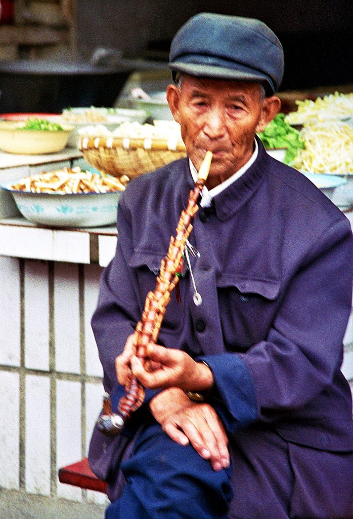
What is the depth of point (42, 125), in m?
8.059
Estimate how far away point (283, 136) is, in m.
7.773
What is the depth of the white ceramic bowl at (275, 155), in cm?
728.9
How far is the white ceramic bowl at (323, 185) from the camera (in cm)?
680.9
